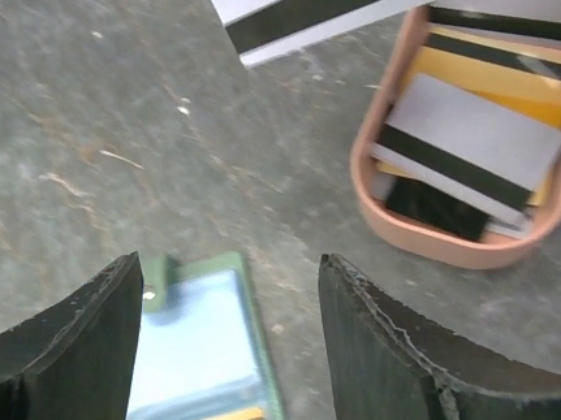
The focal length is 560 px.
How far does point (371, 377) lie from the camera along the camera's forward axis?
0.320 ft

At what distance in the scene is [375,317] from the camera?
3.94 inches

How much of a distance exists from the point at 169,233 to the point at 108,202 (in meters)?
0.050

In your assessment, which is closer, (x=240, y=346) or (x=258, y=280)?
(x=240, y=346)

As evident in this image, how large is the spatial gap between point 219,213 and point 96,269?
8.3 cm

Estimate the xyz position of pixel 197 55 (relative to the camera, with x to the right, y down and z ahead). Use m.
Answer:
(-0.060, -0.110, 0.395)

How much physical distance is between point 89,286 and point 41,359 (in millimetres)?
38

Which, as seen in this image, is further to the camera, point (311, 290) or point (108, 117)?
point (108, 117)

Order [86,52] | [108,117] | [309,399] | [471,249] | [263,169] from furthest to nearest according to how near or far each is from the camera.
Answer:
[86,52] > [108,117] > [263,169] > [309,399] > [471,249]

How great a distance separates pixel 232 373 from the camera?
0.291 metres

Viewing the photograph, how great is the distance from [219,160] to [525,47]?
19.3 cm

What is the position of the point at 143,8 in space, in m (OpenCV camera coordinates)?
(-0.106, -0.156, 0.424)

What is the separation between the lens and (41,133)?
390 millimetres

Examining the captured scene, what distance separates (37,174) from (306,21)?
0.258 m

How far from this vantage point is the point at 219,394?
28.8cm

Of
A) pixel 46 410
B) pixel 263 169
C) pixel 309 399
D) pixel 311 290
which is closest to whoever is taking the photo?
pixel 46 410

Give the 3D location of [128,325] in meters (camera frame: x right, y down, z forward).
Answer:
(-0.035, 0.027, 0.128)

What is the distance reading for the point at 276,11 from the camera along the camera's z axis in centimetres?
19.4

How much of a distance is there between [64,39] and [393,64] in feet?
0.856

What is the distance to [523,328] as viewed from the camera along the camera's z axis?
0.943ft

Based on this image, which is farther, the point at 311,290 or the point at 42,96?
the point at 42,96

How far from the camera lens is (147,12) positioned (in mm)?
421

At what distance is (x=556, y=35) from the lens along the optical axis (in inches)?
13.21
